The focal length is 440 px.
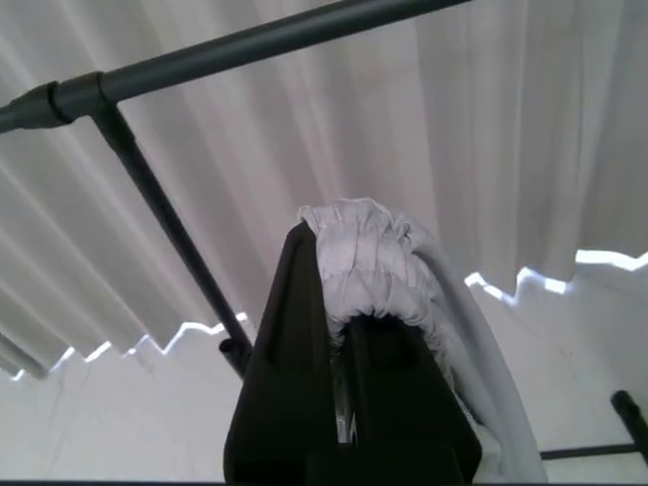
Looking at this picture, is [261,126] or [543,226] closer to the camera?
[261,126]

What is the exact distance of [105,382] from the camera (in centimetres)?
154.3

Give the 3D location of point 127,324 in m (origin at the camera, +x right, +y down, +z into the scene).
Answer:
(-0.717, 0.299, 1.541)

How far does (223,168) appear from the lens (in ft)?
3.786

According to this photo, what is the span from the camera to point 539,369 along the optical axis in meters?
1.261

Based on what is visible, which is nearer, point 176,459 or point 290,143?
point 290,143

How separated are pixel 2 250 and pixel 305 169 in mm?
971

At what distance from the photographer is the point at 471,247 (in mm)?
1383

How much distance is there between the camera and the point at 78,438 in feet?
4.629

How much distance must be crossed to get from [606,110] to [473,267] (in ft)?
1.886

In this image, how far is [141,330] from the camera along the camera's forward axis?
1.590m

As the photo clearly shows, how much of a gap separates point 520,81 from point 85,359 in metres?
1.712

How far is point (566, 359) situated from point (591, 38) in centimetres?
82.0

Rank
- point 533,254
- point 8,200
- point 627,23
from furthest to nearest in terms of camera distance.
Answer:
point 533,254 → point 8,200 → point 627,23

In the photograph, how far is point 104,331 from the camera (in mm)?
1562

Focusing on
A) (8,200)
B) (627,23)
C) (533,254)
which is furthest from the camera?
(533,254)

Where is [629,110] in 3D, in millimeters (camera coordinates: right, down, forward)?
(713, -312, 1081)

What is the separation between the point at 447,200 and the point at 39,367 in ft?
5.352

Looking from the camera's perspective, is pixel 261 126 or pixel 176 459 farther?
pixel 176 459

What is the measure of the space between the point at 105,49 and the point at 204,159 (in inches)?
13.37

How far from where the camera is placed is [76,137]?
1048 mm

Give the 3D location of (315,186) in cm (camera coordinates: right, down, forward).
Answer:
(-2.5, -15.3, 120.1)

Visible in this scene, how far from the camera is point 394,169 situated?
46.06 inches
